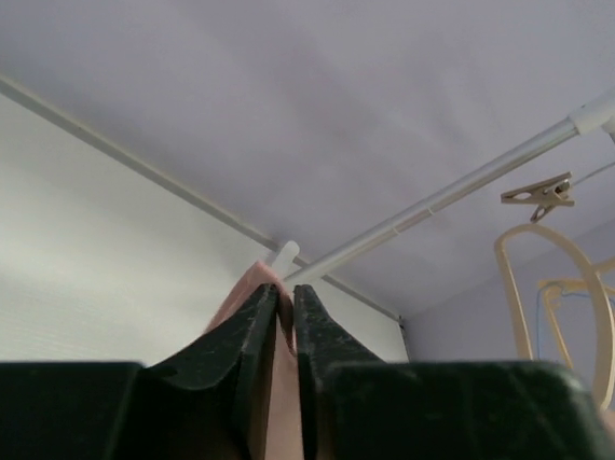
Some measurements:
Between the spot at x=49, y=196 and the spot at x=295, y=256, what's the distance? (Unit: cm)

45.5 cm.

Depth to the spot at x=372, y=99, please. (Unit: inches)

24.0 in.

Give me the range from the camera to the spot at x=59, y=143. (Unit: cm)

51.8 cm.

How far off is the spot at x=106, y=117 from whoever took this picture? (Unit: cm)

57.5 cm.

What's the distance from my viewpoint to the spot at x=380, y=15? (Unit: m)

0.524 m.

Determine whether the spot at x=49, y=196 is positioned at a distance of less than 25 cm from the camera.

No.

